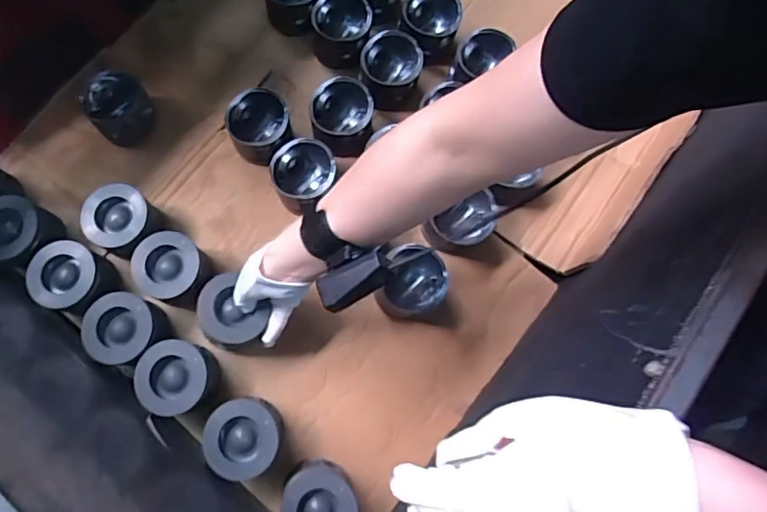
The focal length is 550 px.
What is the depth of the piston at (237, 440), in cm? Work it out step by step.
Edge pixels: (241, 397), (241, 483)
Actual span: about 10.2 cm
Span in the image = 483 - 397 = 86 px
Distance = focal length * actual span / span in the image = 550 * 10.2 / 86 = 65.2 cm
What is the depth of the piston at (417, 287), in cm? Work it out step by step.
Edge pixels: (412, 243), (412, 320)
Actual span: about 9.9 cm
Span in the image = 320 - 243 = 77 px
Distance = focal length * actual span / span in the image = 550 * 9.9 / 77 = 70.7 cm
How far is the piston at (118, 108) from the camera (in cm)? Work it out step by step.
Edge pixels: (90, 78), (148, 136)
Actual span: about 11.8 cm
Span in the image = sqrt((148 - 90)^2 + (136 - 78)^2) = 82 px
Distance = focal length * actual span / span in the image = 550 * 11.8 / 82 = 79.1 cm
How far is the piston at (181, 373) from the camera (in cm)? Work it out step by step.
Edge pixels: (132, 378), (219, 378)
Actual span: about 10.5 cm
Span in the image = 219 - 132 = 87 px
Distance = focal length * actual span / span in the image = 550 * 10.5 / 87 = 66.4 cm
